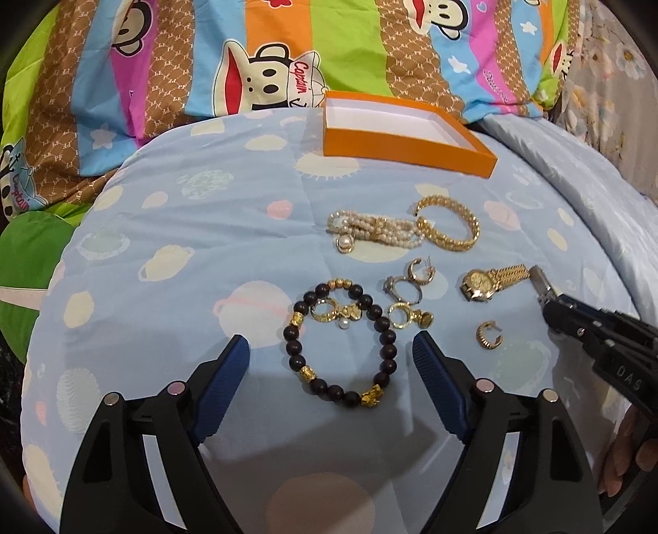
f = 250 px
Taking depth into account, the striped cartoon pillow at (x=266, y=61) and the gold watch at (x=476, y=284) are 47.5 cm apart.
The scene depth at the striped cartoon pillow at (x=266, y=61) is 33.6 cm.
In camera coordinates, pixel (x=455, y=440) has a depth of 9.1 cm.
Judging by eye, the empty orange box at (x=402, y=150) is 23.6 cm from the camera.
